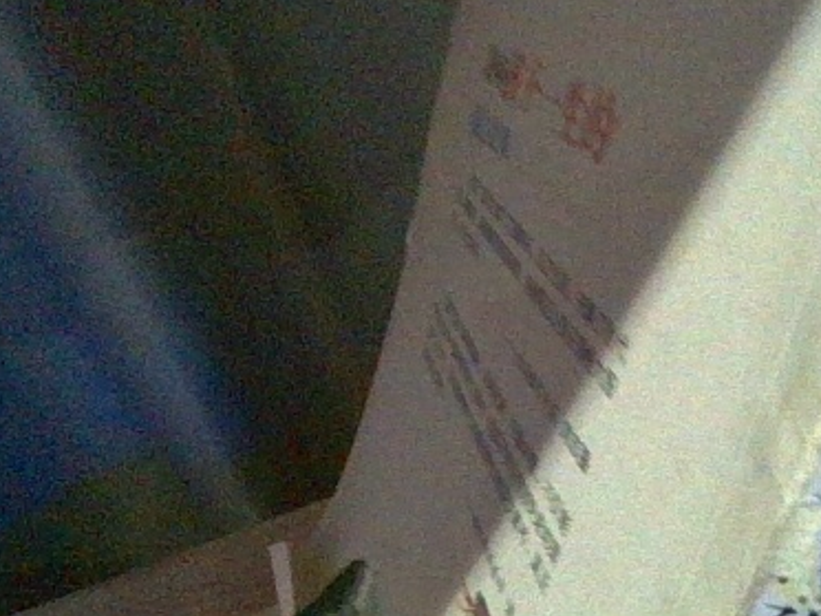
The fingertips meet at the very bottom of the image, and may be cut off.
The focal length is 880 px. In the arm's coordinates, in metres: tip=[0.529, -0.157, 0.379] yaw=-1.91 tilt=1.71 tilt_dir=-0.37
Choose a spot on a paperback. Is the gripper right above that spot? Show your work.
Paperback: at (700, 312)
Spot straight below the gripper: (599, 597)
Offset right in the picture ≈ 0.015 m
Offset up in the picture ≈ -0.003 m
Picture right, in the arm's axes = (cos(yaw), sin(yaw)) = (cos(-1.91), sin(-1.91)) = (-0.333, -0.943)
Picture up, in the arm's axes = (-sin(yaw), cos(yaw)) = (0.943, -0.333)
Move = offset right × picture right + offset up × picture up = 0.015 × (-0.333, -0.943) + (-0.003) × (0.943, -0.333) = (-0.008, -0.013) m
Goal = tip + move = (0.529, -0.157) + (-0.008, -0.013) = (0.521, -0.170) m
Length of the move = √((-0.008)² + (-0.013)²) = 0.015 m
Lined up (within 0.02 m)? 0.015 < 0.02, so yes
